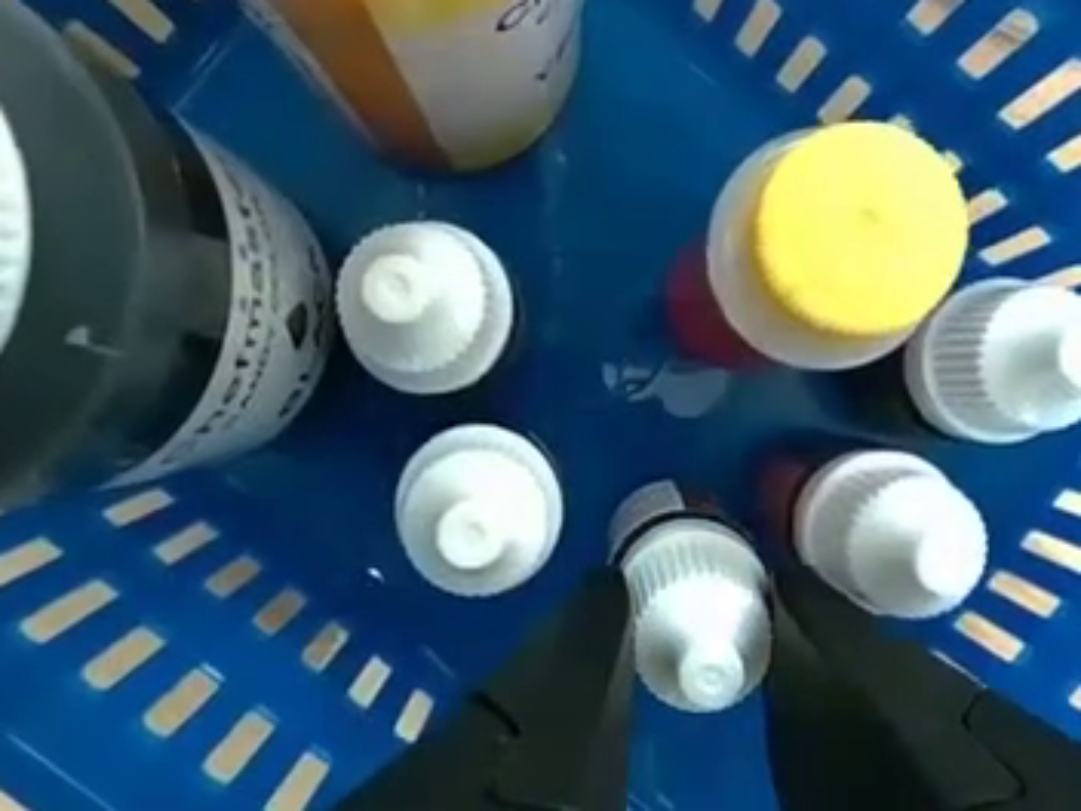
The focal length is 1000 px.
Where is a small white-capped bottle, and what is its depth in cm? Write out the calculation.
Position in the image: (480, 502)
Opposite edges: (479, 425), (479, 597)
Size in the image = 597 - 425 = 172 px
Actual size: about 1.7 cm
Distance from the camera = focal length * actual size / size in the image = 1000 * 1.7 / 172 = 9.9 cm
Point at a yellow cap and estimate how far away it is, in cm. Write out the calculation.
Position in the image: (861, 207)
Opposite edges: (753, 230), (968, 230)
Size in the image = 968 - 753 = 215 px
Actual size: about 1.6 cm
Distance from the camera = focal length * actual size / size in the image = 1000 * 1.6 / 215 = 7.4 cm
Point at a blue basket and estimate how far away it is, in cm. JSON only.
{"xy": [179, 649], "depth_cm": 10.3}
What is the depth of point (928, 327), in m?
0.11
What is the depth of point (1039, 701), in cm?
11.4
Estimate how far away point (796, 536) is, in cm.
10.9
